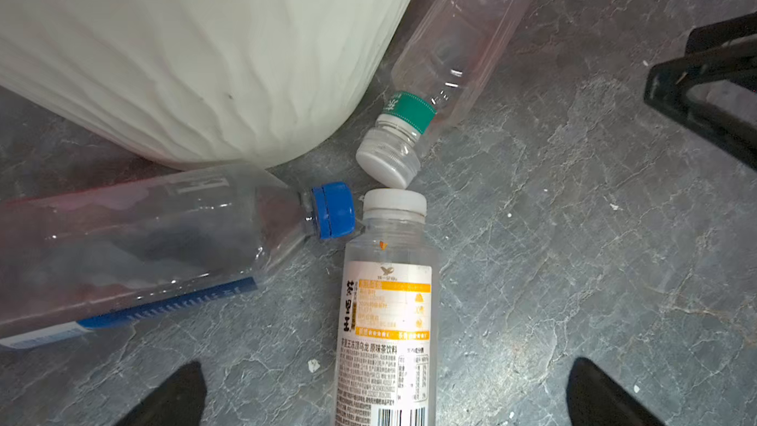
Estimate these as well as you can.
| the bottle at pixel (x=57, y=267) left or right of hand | Left. |
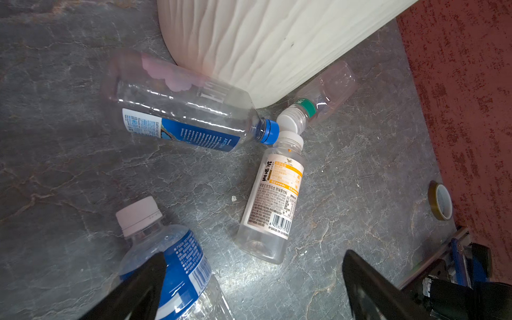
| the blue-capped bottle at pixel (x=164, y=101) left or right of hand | Left. |
